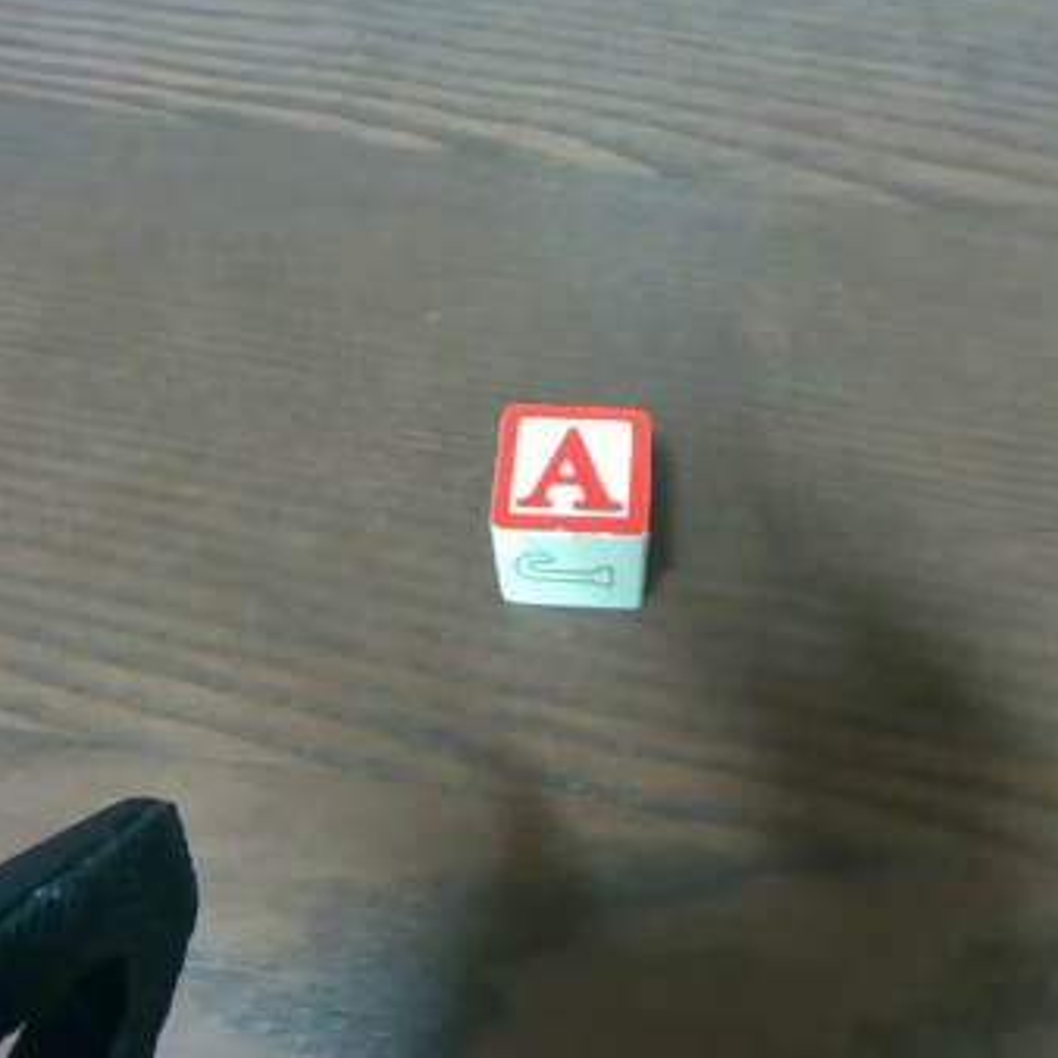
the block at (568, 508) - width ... 30 millimeters.
